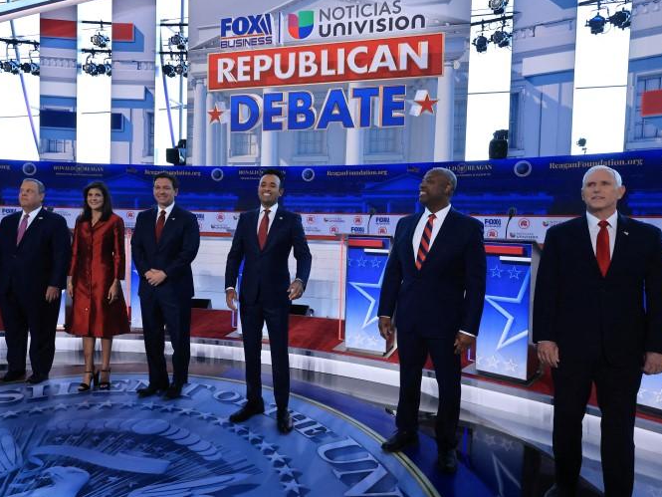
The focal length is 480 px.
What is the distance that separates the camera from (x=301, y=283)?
8.48ft

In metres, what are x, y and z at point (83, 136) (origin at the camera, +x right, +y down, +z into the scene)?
(-4.88, -2.18, 9.15)

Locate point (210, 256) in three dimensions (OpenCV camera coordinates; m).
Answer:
(-1.95, 0.13, 7.64)

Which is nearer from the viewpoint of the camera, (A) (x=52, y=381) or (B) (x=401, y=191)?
(A) (x=52, y=381)

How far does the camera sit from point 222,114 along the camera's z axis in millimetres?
8318

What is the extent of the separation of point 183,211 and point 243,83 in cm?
569

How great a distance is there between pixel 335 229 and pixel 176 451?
197 inches

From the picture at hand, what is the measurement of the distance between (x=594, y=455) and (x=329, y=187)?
5092mm

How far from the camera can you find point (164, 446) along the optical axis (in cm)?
236

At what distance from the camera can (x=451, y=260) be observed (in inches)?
87.8

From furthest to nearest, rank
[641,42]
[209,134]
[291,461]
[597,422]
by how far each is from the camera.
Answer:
[209,134]
[641,42]
[597,422]
[291,461]

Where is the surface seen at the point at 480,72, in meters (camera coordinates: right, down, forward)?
(2.61, -3.10, 8.65)

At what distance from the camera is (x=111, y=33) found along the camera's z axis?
8.65 metres

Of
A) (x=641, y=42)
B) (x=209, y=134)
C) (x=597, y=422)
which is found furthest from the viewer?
(x=209, y=134)

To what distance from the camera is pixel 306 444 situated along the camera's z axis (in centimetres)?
247

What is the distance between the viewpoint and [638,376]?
1849 mm

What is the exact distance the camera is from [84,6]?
9177 mm

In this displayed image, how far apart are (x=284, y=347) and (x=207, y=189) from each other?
5.18m

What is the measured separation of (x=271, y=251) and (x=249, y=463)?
1.07 metres

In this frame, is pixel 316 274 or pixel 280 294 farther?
pixel 316 274

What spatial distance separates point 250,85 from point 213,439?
6.74 m

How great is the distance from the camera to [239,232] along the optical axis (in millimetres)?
2756
